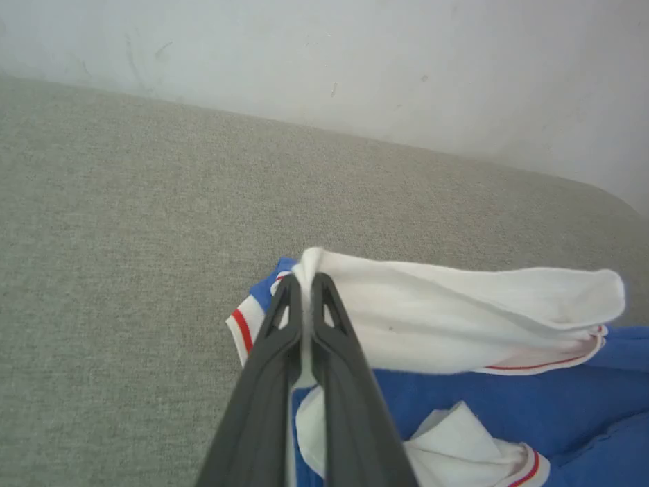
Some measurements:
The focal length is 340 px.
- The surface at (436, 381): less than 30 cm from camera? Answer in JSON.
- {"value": true}
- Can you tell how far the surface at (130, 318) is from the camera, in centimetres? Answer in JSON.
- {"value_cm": 18}
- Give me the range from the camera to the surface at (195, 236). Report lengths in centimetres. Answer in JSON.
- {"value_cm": 22}
